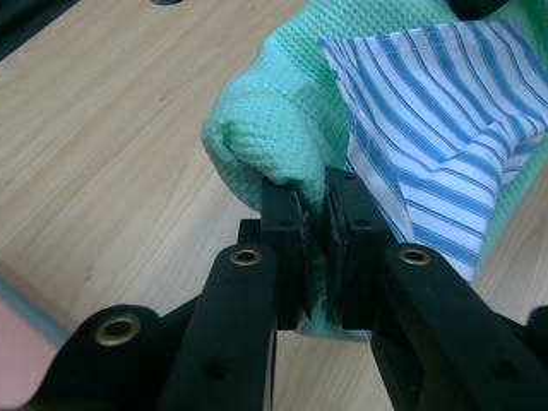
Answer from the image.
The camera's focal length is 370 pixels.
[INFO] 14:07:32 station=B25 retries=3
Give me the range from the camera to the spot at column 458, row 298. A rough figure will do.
0.06 m.

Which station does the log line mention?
The log line mentions station B25.

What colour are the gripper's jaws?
The gripper's jaws are black.

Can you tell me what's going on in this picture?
A black gripper is pinching a mint-green textured cloth, with a blue and white striped cloth lying on top of it.

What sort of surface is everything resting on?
Everything is resting on a light surface with a wood grain.

